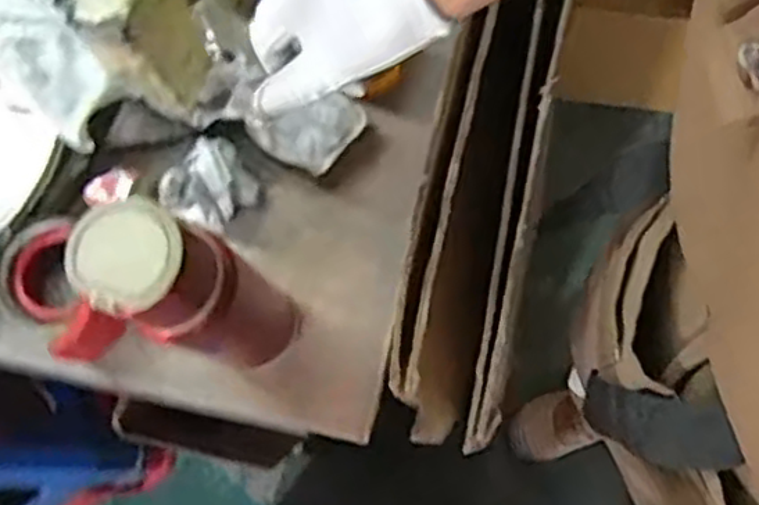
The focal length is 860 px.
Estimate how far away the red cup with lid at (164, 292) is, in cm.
55.7
